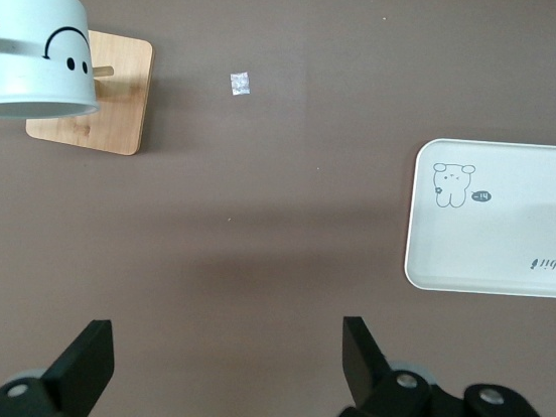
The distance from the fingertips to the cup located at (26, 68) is 22.7cm.
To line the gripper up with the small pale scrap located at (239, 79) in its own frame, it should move 1.3cm to the left and 16.9cm up.
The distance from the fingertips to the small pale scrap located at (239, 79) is 43.5cm.
